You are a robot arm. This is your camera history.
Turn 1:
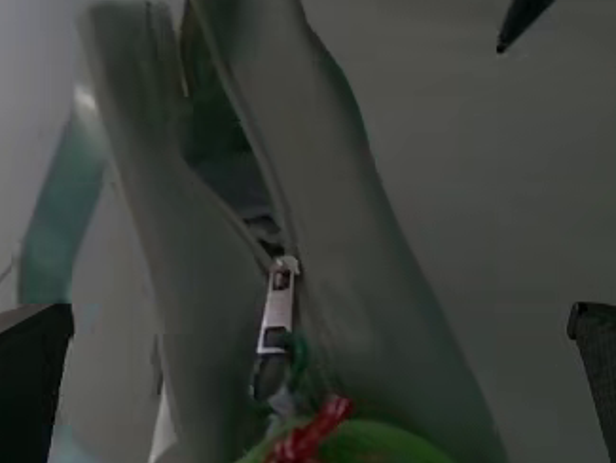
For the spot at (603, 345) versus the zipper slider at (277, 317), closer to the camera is the spot at (603, 345).
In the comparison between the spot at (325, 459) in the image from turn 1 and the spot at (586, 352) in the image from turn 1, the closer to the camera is the spot at (586, 352) in the image from turn 1.
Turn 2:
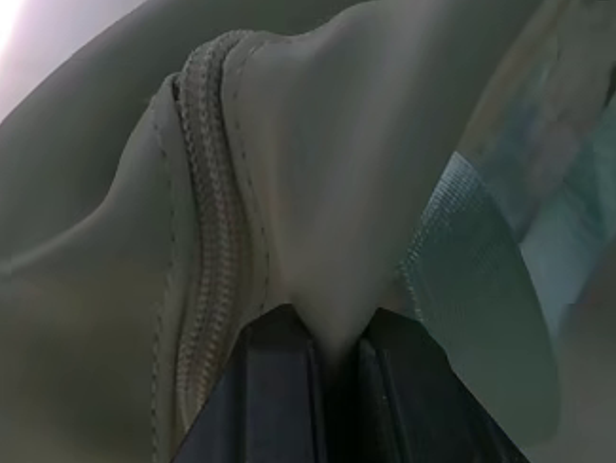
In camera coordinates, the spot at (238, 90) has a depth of 10.5 cm.
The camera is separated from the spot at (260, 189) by 10.2 cm.
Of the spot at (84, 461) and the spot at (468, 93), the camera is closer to the spot at (468, 93).
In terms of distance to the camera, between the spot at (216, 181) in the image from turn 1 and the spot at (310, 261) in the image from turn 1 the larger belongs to the spot at (216, 181) in the image from turn 1.
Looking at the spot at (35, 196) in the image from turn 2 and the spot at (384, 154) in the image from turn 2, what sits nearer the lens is the spot at (384, 154) in the image from turn 2.
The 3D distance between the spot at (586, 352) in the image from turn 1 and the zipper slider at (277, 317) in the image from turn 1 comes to 9.6 cm.
